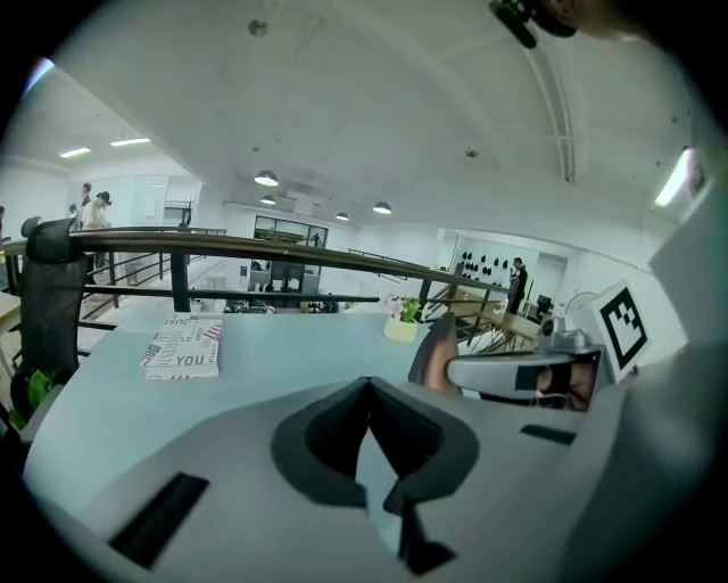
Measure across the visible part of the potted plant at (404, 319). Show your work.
True size ≈ 11.2 cm
Opposite edges: (387, 318), (416, 320)
Size in the image = √((416 − 387)² + (320 − 318)²) = 29 px
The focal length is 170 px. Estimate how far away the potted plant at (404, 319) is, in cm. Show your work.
Distance from the camera = focal length × true size / size in the image = 170 × 11.2 / 29 = 65.7 cm
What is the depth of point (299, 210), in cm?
588.6
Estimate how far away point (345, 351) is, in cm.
48.9
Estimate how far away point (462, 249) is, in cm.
556.6
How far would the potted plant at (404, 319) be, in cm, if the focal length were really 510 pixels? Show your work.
Distance from the camera = focal length × true size / size in the image = 510 × 11.2 / 29 = 197.0 cm
